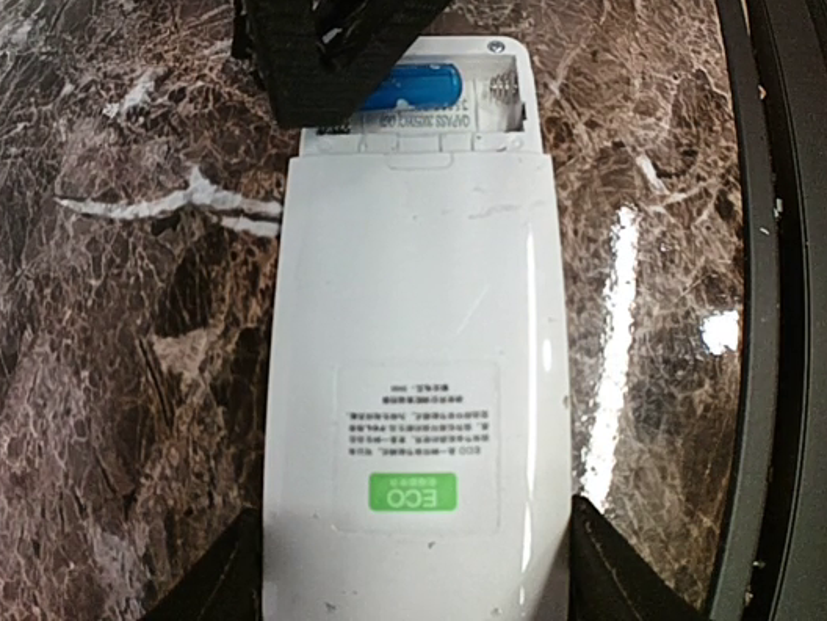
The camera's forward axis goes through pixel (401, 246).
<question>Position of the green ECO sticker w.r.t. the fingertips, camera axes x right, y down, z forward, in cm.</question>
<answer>(-0.2, -1.3, -0.8)</answer>
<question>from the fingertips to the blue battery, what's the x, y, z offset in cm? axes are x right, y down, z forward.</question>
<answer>(0.0, -8.9, 2.1)</answer>
